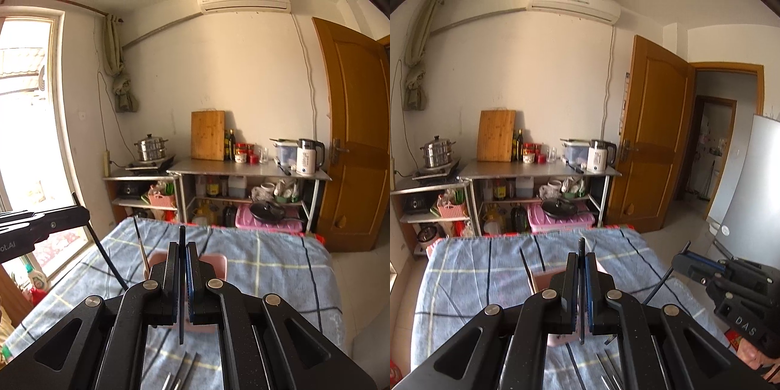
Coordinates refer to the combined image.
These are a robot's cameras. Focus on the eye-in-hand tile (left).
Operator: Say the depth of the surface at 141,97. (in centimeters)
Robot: 163.7cm
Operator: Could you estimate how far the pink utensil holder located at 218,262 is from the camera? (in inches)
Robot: 13.3in
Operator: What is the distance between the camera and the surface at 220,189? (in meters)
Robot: 1.661m
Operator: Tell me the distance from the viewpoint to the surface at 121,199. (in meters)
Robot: 1.674m
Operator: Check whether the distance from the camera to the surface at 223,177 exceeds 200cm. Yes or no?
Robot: No
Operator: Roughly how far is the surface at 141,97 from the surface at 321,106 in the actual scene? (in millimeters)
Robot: 1724mm
